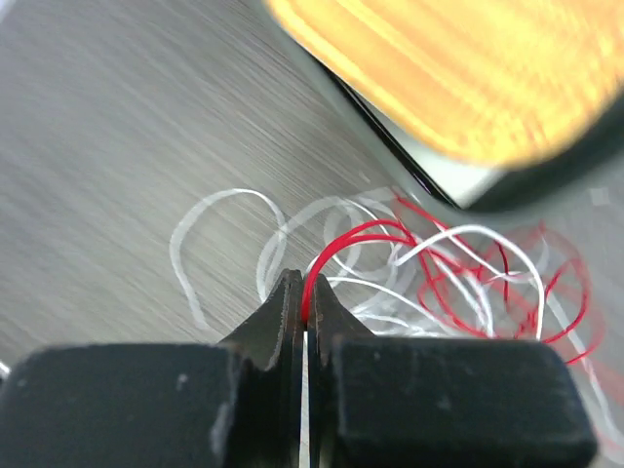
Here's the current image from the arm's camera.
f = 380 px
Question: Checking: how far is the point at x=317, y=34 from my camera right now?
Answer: approx. 19 cm

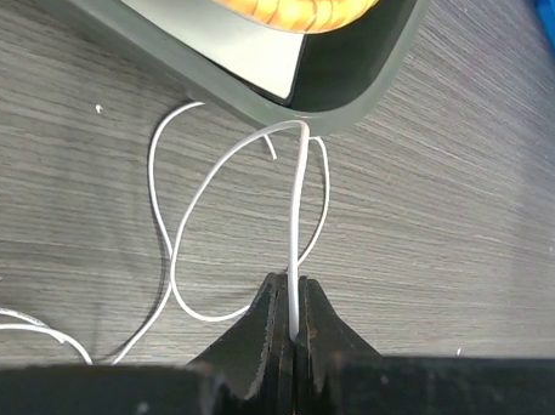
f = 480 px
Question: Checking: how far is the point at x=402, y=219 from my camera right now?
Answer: approx. 31 cm

